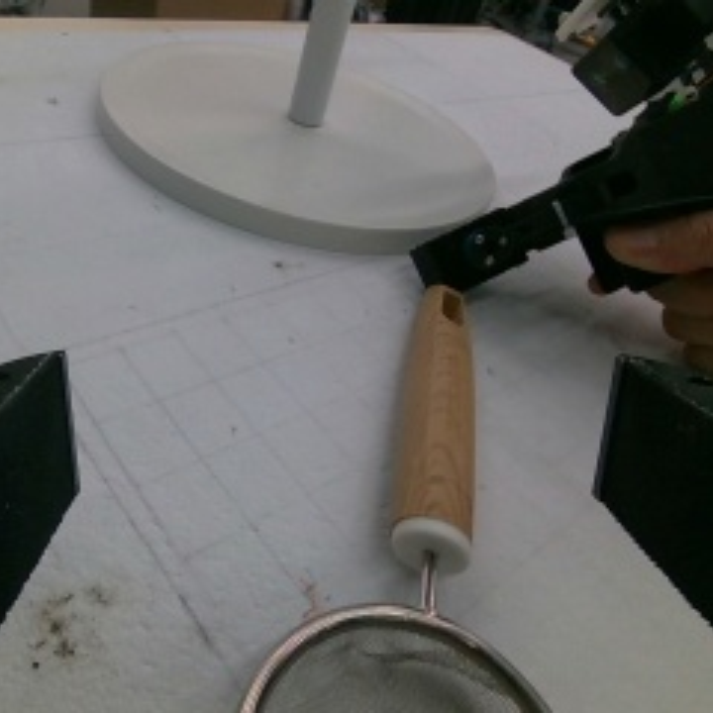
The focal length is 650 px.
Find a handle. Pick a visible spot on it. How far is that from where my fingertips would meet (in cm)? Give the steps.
Where the fingertips would meet: at (328, 398), depth ≈ 11.4 cm
Handle: at (432, 524), depth ≈ 15.6 cm
Forward = object depth − fingertip depth = 15.6 − 11.4 = 4.2 cm
Right of the fingertips ≈ 2.9 cm
Down from the fingertips ≈ 3.3 cm
Straight-line distance = √(forward² + right² + down²) = √(4.2² + 2.9² + 3.3²) = 6.1 cm
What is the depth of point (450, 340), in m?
0.22
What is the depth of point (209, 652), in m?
0.14
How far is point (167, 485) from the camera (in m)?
0.17
